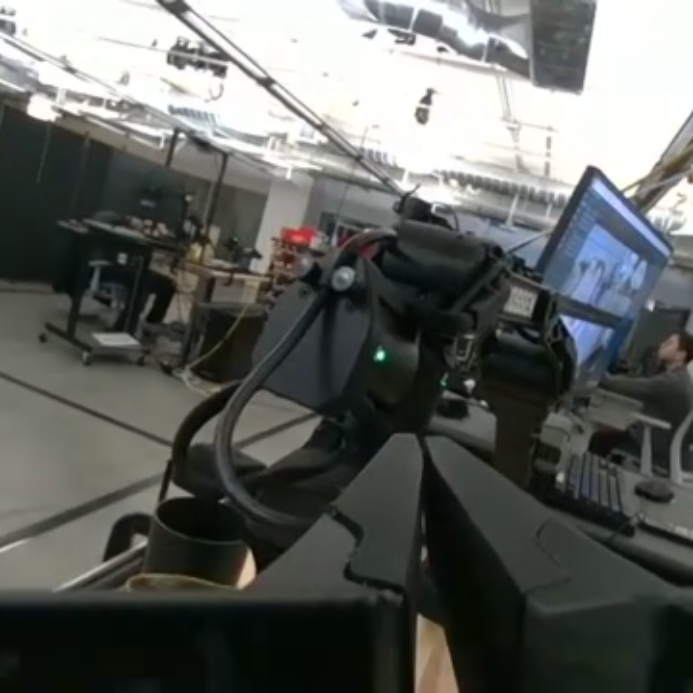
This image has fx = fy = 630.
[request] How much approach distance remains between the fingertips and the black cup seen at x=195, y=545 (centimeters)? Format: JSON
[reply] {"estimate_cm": 26.0}
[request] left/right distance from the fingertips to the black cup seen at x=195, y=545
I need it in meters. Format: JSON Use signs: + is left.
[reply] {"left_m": 0.128}
